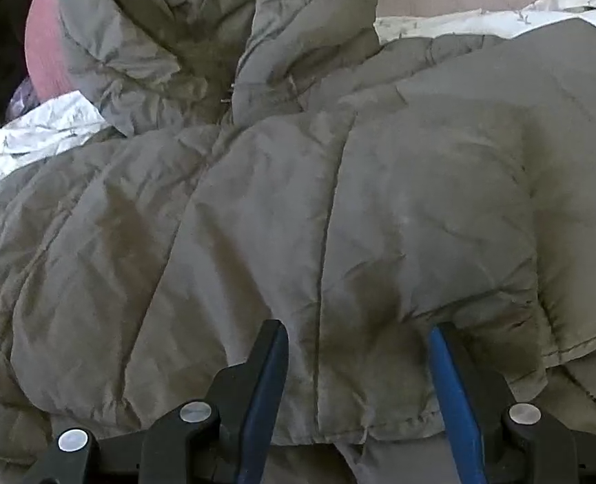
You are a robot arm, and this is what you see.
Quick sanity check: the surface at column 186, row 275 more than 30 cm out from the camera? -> No.
